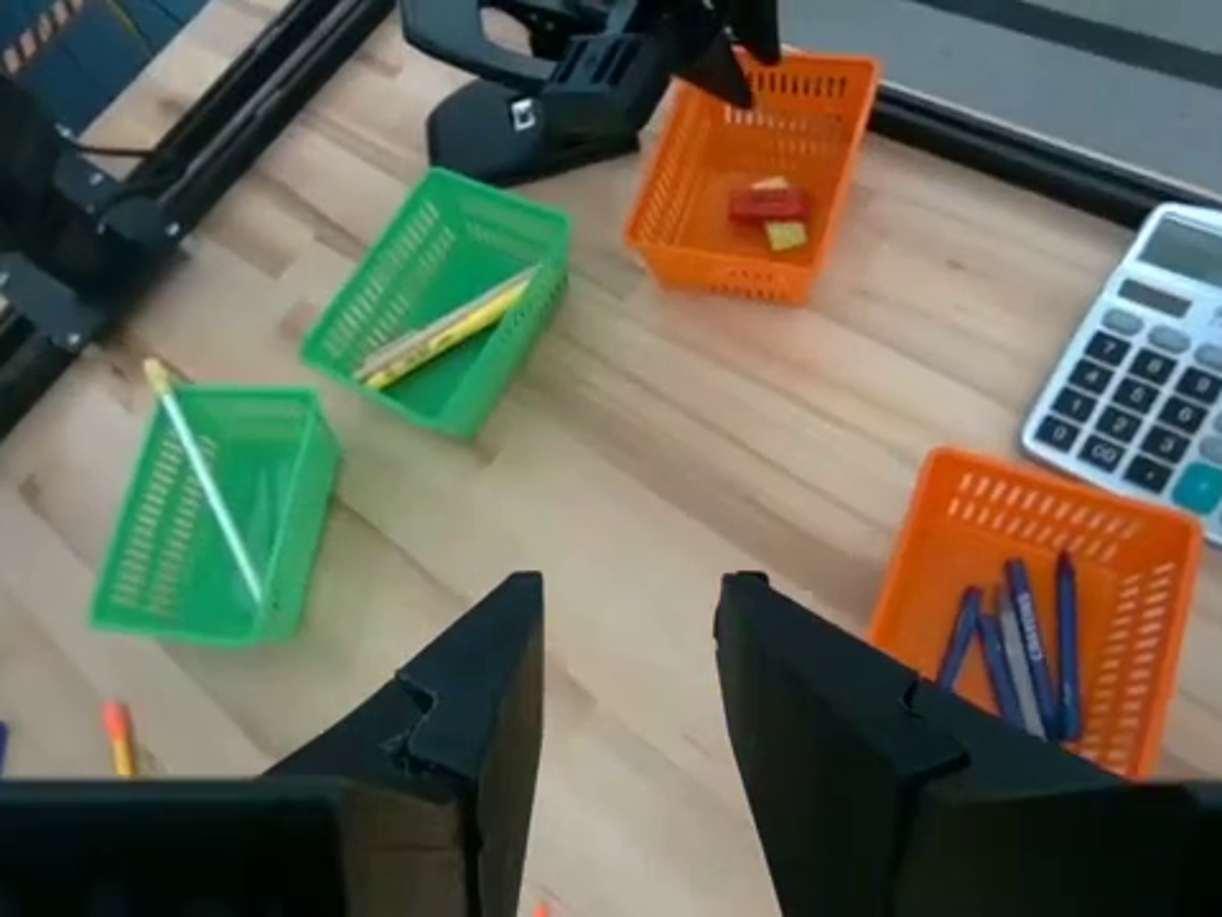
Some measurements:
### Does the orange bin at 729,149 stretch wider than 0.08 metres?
Yep

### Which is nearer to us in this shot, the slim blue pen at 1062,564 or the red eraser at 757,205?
The slim blue pen

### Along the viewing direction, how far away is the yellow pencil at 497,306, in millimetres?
516 millimetres

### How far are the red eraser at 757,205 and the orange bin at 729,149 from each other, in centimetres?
5.9 centimetres

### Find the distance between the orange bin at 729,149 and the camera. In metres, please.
0.542 metres

